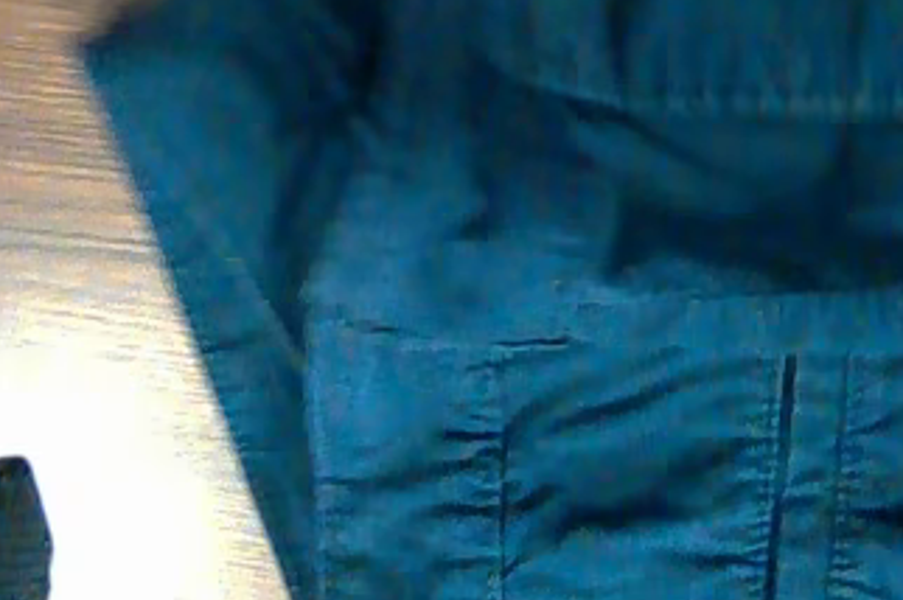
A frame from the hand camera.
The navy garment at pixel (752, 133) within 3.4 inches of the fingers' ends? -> No.
